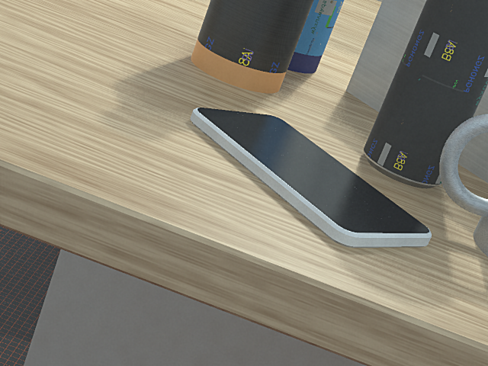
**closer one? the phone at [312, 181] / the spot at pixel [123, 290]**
phone at [312, 181]

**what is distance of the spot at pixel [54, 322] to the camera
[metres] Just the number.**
1.479

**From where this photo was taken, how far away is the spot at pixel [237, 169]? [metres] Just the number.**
0.526

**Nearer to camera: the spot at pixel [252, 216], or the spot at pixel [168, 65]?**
spot at pixel [252, 216]

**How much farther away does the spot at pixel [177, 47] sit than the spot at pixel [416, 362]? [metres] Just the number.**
0.273

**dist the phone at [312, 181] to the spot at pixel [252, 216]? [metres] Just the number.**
0.062

